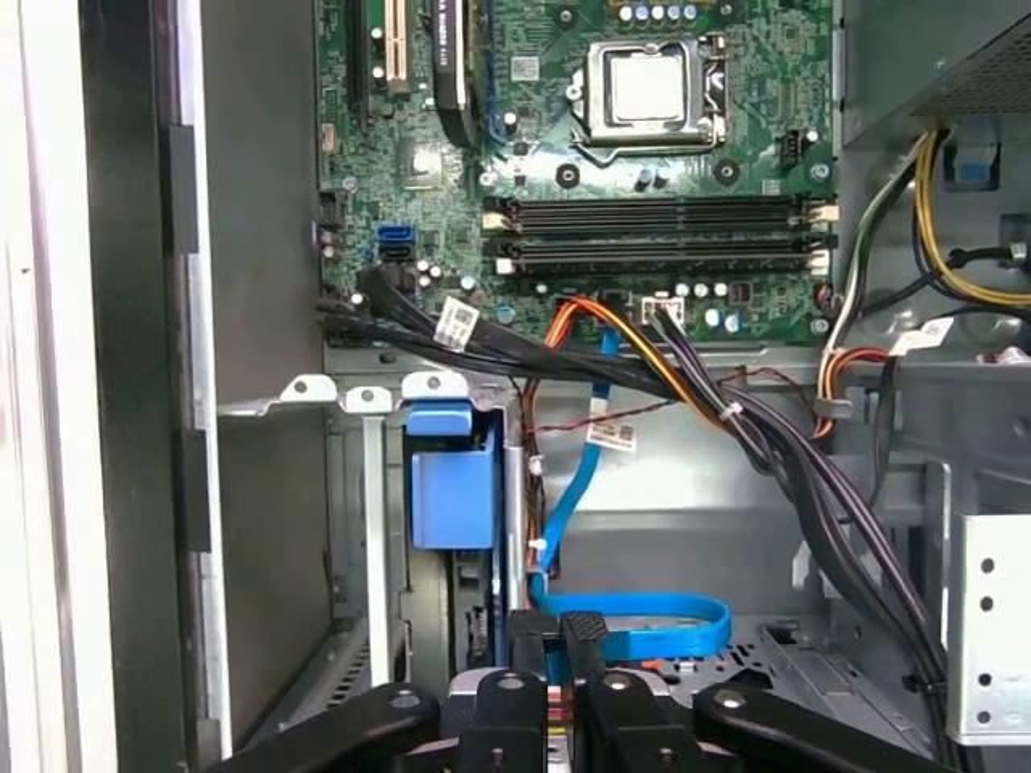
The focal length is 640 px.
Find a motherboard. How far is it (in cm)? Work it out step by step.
Pixel: (527, 153)
Edges: (319, 171), (832, 171)
Span in the image = 832 - 319 = 513 px
Actual span ~ 24.4 cm
Distance = focal length * actual span / span in the image = 640 * 24.4 / 513 = 30.4 cm
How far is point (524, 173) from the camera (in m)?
0.306
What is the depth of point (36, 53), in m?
0.334
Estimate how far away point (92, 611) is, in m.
0.345
